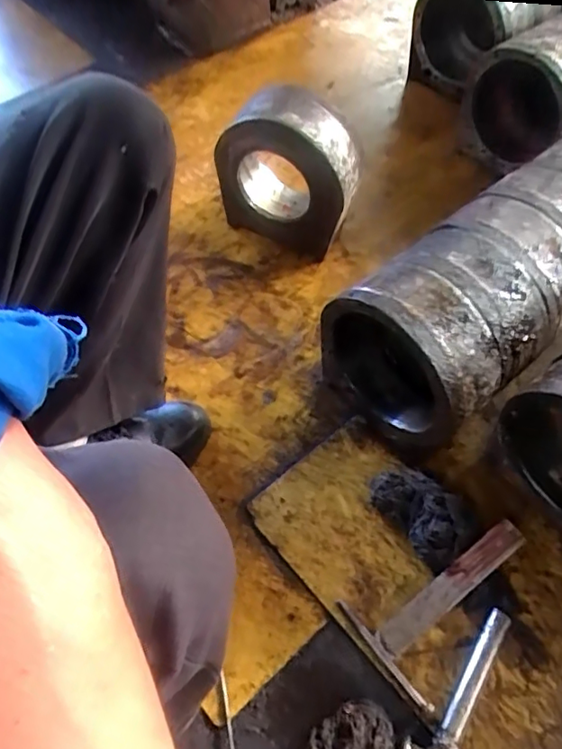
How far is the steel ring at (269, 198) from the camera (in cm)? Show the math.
Endpoints: (311, 91), (255, 233)
Physical size: about 22.0 cm
Size in pixels = sqrt((311 - 255)^2 + (233 - 91)^2) = 153 px
Focal length: about 580 px
Distance = focal length * physical size / size in pixels = 580 * 22.0 / 153 = 83.4 cm
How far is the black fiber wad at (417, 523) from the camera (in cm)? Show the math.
Endpoints: (383, 472), (458, 554)
Physical size: about 14.4 cm
Size in pixels = sqrt((458 - 383)^2 + (554 - 472)^2) = 111 px
Distance = focal length * physical size / size in pixels = 580 * 14.4 / 111 = 75.2 cm
